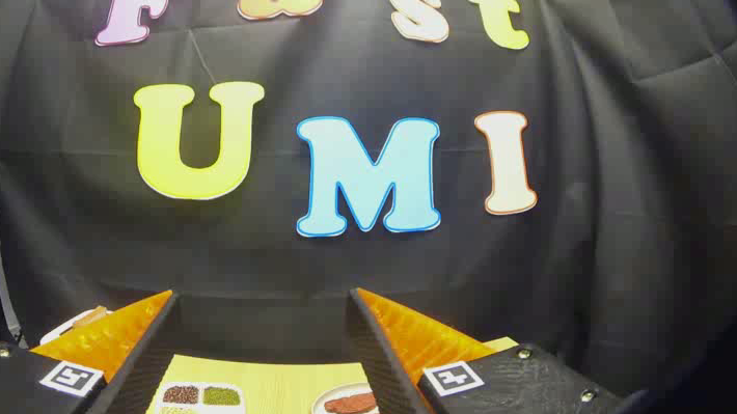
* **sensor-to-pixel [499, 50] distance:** 32.6 inches
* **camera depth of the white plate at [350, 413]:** 18.1 inches
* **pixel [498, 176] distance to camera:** 32.1 inches
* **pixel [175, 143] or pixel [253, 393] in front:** pixel [253, 393]
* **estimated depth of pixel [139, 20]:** 22.9 inches
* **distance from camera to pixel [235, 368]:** 21.4 inches
